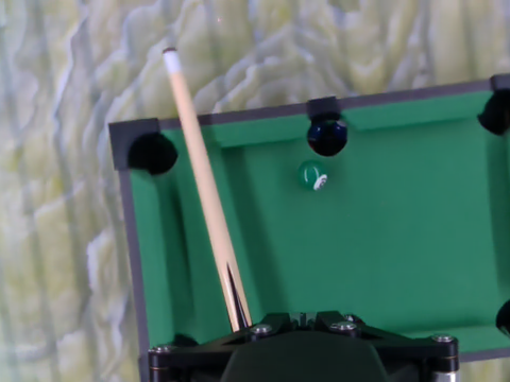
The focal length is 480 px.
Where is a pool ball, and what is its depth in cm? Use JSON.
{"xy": [313, 177], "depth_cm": 39.3}
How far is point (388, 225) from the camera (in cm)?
40.6
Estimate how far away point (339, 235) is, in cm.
40.7
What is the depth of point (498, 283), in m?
0.408
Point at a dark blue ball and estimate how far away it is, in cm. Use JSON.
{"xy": [327, 134], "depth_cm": 39.9}
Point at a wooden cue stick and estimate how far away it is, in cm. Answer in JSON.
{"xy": [205, 192], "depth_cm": 37.3}
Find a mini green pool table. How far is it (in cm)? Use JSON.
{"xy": [420, 232], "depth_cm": 40.7}
